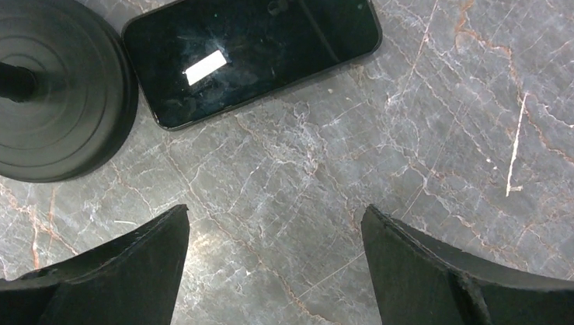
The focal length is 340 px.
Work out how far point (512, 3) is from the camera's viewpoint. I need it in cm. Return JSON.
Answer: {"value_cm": 21.9}
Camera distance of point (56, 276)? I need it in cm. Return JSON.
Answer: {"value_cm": 7.1}
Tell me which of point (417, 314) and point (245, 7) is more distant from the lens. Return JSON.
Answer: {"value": "point (245, 7)"}
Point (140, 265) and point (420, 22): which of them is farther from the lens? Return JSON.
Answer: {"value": "point (420, 22)"}
